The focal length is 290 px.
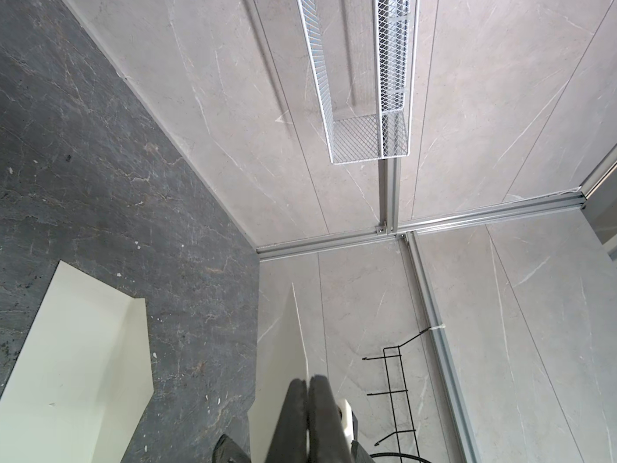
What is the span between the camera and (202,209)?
0.62 m

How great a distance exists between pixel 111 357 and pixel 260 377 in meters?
0.51

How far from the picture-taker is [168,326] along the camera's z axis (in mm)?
459

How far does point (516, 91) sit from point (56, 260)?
2.443 ft

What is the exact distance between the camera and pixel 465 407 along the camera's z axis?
0.66 meters

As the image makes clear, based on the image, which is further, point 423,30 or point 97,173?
point 423,30

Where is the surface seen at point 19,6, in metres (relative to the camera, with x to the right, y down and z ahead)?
(-0.305, -0.221, 0.308)

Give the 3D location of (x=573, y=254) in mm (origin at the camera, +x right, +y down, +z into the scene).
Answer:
(697, 58, 770)

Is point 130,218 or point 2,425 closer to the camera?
point 2,425

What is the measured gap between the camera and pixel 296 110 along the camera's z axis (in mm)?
552

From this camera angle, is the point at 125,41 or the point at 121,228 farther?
the point at 125,41

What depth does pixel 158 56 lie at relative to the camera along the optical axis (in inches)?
17.75

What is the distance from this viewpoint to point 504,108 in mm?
576

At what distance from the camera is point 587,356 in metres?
0.66

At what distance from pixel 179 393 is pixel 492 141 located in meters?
0.76

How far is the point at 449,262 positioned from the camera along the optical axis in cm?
83.7

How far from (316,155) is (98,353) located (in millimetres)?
494

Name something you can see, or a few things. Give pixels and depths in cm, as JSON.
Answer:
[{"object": "envelope", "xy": [71, 367], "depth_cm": 30.3}]
